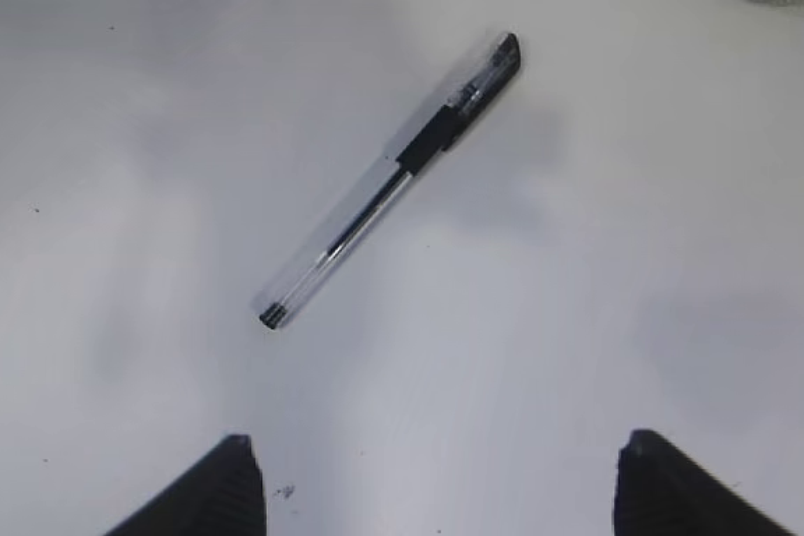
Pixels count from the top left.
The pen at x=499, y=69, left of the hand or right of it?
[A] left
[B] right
B

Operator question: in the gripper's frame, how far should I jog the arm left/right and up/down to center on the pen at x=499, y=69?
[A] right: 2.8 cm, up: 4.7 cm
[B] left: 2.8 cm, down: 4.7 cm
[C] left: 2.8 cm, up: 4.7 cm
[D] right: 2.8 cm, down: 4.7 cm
A

